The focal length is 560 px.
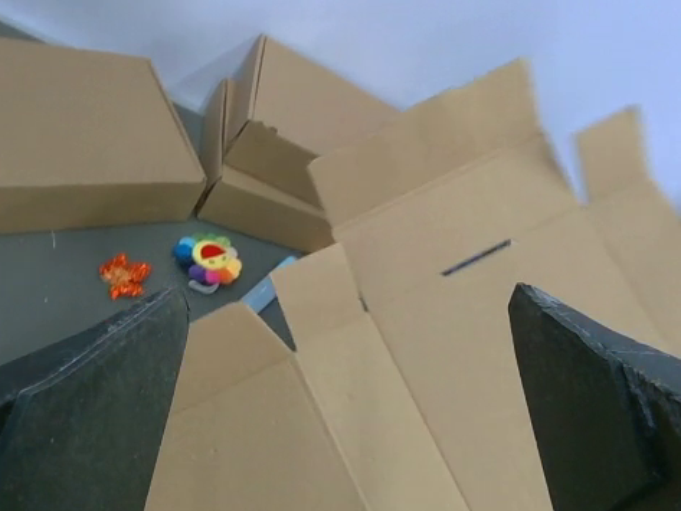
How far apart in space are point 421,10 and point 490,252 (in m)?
0.425

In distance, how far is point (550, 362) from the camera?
0.121m

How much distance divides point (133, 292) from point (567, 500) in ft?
1.579

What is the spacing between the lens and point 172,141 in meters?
0.586

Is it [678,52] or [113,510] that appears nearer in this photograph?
[113,510]

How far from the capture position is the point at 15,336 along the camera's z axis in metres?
0.453

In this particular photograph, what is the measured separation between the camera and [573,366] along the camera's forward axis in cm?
10.8

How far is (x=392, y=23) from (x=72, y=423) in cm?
68.8

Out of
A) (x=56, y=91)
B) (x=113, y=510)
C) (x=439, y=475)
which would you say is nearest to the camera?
(x=113, y=510)

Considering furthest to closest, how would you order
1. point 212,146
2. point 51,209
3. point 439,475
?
point 212,146
point 51,209
point 439,475

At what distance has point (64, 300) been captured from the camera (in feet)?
1.616

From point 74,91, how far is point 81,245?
0.155 metres

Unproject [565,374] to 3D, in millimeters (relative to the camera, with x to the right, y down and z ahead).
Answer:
(45, 24, 112)

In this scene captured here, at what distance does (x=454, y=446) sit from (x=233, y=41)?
56.0 cm

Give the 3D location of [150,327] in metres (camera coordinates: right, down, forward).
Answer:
(-0.042, 0.016, 0.125)

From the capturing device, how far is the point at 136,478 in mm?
118

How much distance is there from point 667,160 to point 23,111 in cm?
89.4

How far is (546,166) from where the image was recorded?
38.9 centimetres

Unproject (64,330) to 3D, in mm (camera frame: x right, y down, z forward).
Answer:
(-234, 63, 478)

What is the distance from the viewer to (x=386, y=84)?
0.760m

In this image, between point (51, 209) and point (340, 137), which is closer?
point (51, 209)

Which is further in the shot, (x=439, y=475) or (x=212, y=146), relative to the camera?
(x=212, y=146)

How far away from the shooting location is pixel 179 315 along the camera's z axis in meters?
0.147
